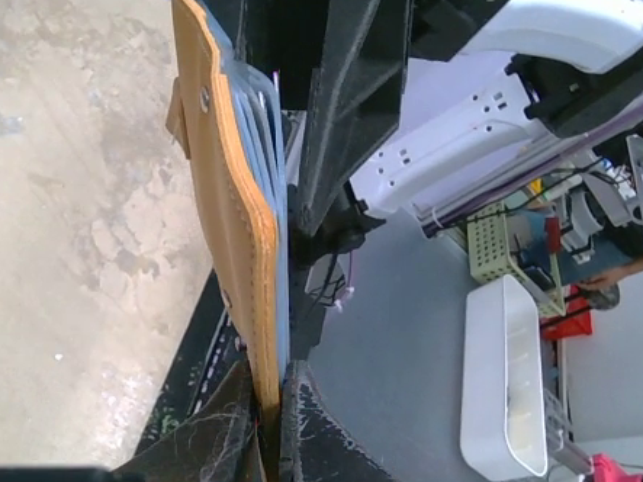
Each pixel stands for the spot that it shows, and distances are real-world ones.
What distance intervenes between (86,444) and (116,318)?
0.119m

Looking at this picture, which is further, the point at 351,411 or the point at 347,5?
the point at 351,411

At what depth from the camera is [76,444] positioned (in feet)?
1.462

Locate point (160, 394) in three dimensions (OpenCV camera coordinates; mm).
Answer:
(-152, 144, 520)

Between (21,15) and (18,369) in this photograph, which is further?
(21,15)

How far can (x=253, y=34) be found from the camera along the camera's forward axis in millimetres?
189

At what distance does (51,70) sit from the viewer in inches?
23.56

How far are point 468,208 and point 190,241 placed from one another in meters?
0.543

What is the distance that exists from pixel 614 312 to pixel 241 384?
3324mm

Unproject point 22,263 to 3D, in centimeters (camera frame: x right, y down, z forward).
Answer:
(-26.1, 2.0, 48.2)

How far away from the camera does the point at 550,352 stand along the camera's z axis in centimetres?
309.4

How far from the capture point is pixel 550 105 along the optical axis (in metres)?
0.506

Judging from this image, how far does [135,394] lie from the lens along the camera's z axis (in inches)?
19.76

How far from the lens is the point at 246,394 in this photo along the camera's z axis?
4.46 inches

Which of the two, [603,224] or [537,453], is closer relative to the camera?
[537,453]

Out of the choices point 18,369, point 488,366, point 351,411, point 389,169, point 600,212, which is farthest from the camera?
point 600,212

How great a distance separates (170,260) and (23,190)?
156 mm

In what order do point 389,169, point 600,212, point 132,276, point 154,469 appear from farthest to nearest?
point 600,212 > point 389,169 > point 132,276 > point 154,469

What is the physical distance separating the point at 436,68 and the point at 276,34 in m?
0.683

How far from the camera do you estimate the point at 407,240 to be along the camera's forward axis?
95.8cm

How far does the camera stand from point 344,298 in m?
0.768

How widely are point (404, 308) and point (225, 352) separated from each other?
0.351 m

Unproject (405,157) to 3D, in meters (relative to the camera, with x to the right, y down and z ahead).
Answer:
(0.086, -0.085, 0.587)
